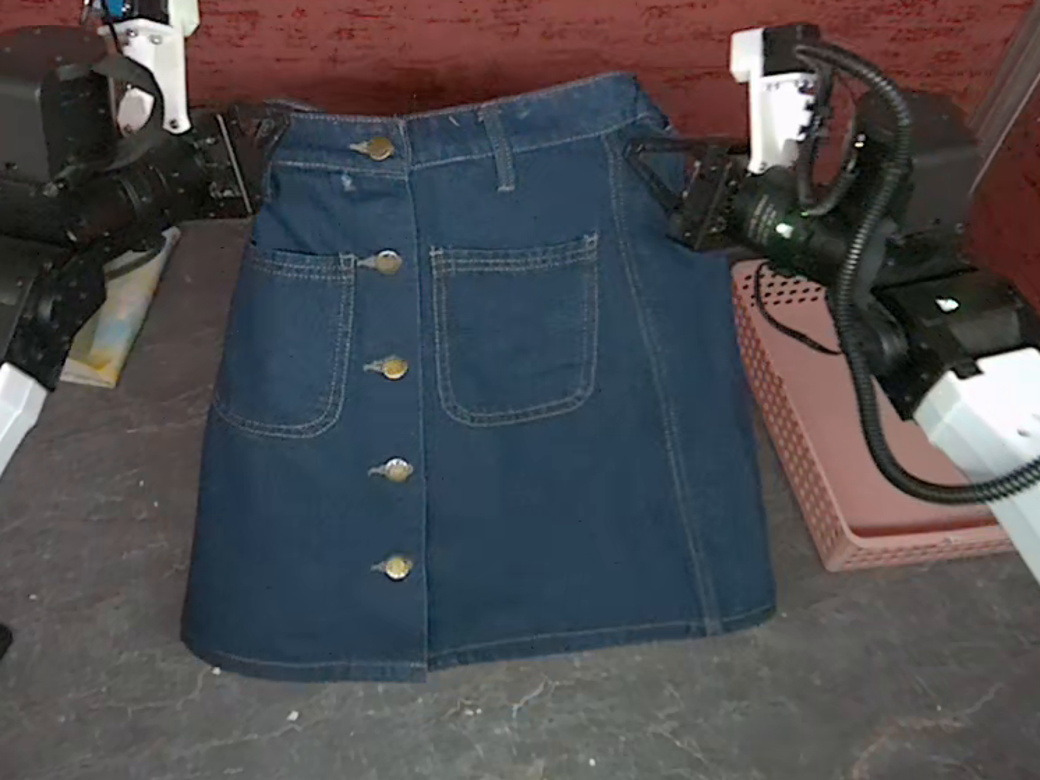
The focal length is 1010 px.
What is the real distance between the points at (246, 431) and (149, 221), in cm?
20.4
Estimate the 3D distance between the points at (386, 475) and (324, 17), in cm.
54.4
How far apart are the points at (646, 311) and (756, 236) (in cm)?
12.3
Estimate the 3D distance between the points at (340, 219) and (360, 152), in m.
0.05
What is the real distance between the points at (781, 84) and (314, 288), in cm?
32.8
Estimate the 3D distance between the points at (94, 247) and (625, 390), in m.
0.42
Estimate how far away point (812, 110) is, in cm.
63.2
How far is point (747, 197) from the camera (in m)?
0.64
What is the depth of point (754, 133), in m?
0.64
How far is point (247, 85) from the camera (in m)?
1.12
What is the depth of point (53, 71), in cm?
46.7
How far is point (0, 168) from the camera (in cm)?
48.3
